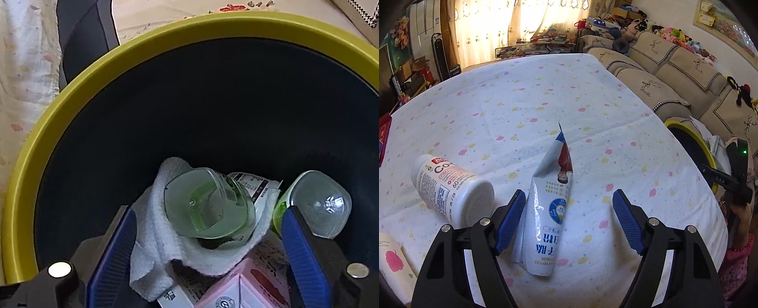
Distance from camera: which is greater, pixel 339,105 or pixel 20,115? pixel 20,115
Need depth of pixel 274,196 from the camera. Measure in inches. roughly 9.5in
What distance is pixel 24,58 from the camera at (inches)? roughly 8.7in
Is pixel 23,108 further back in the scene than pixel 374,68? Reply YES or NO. YES
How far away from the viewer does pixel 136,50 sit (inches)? roughly 7.6in
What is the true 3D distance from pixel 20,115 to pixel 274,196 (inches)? roughly 8.4in
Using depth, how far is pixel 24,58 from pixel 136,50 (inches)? roughly 4.4in
